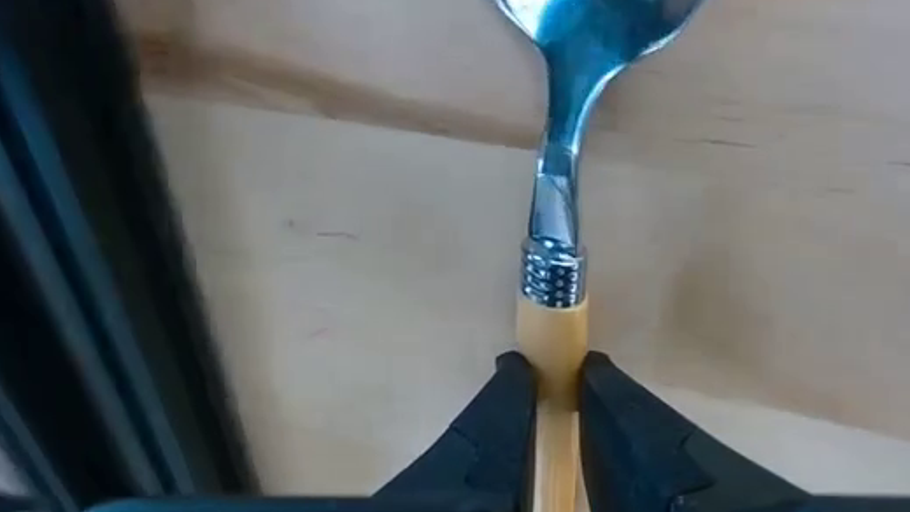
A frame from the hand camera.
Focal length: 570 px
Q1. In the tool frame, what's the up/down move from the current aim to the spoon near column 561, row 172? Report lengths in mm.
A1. 41 up

